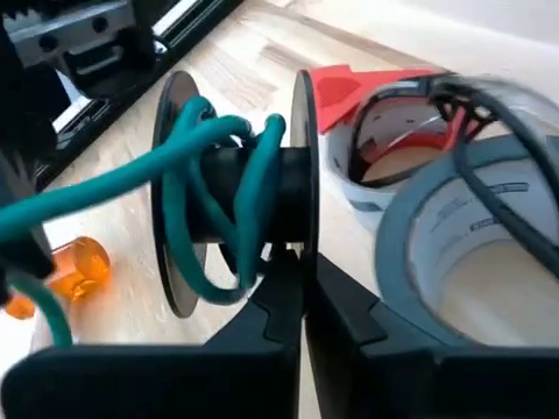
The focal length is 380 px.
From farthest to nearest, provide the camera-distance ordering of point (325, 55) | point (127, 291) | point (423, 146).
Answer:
point (325, 55) > point (127, 291) > point (423, 146)

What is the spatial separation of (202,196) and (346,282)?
4.7cm

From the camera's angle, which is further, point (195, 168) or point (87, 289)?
point (87, 289)

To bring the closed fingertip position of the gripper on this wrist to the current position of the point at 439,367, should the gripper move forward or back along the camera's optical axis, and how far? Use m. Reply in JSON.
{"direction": "back", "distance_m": 0.070}

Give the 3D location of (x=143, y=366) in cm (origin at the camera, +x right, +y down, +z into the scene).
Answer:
(-1.2, 1.4, 3.4)

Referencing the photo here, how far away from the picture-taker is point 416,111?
0.220 m

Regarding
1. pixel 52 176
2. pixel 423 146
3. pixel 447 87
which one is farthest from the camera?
pixel 52 176

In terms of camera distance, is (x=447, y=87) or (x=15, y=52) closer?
(x=15, y=52)

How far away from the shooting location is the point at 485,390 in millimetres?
36

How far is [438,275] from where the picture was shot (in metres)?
0.201

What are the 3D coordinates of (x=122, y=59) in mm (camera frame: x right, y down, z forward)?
(-66, -63, 156)

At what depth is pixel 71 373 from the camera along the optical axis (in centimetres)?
3.4

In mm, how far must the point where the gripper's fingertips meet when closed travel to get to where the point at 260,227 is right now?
18

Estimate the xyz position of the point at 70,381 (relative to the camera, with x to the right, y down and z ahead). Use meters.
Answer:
(-0.019, 0.016, 0.034)

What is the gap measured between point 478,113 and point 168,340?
0.835ft

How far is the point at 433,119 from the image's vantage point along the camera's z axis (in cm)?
22.1

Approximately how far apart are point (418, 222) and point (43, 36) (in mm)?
158

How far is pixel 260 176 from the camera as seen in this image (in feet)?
0.335

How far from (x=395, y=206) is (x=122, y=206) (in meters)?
0.334

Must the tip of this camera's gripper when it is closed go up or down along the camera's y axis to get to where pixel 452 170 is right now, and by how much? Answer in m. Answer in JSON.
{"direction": "up", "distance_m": 0.034}

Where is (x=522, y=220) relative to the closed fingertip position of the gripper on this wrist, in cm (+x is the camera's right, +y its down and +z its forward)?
(7.8, -1.4, 2.3)

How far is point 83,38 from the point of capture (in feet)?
0.437

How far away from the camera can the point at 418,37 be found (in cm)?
32.4

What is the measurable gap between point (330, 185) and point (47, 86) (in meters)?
0.198

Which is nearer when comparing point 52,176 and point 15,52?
point 15,52

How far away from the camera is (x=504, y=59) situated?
0.270 m

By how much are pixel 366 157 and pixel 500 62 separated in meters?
0.127
